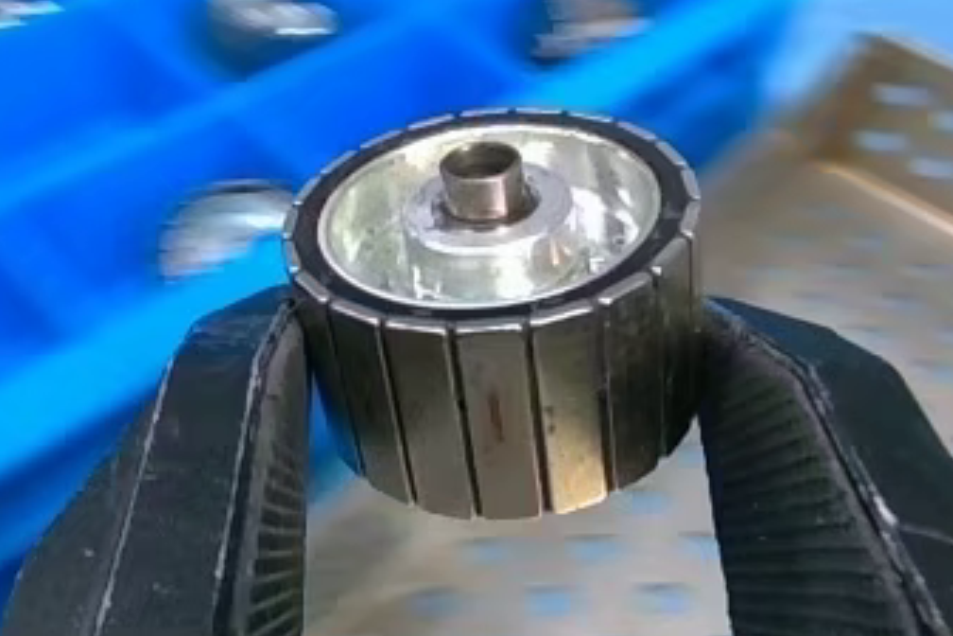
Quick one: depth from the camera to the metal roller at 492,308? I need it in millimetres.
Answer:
Roughly 85 mm.
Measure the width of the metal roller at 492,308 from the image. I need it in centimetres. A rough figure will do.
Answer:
3 cm wide.
